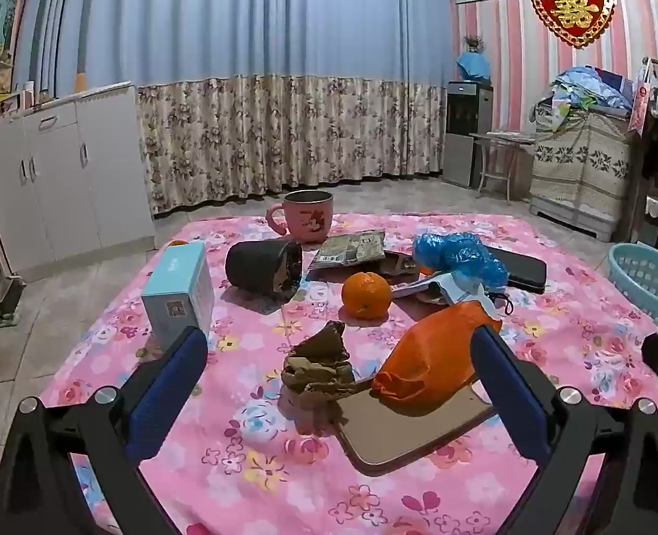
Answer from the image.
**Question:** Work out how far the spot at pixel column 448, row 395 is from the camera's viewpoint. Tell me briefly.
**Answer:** Depth: 0.23 m.

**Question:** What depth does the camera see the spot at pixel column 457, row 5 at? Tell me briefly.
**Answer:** The camera is 2.36 m from the spot at pixel column 457, row 5.

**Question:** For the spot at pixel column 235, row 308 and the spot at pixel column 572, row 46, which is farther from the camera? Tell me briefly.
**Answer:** The spot at pixel column 572, row 46 is further.

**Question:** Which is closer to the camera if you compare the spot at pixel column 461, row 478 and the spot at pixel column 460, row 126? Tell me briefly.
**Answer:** Looks like the spot at pixel column 461, row 478.

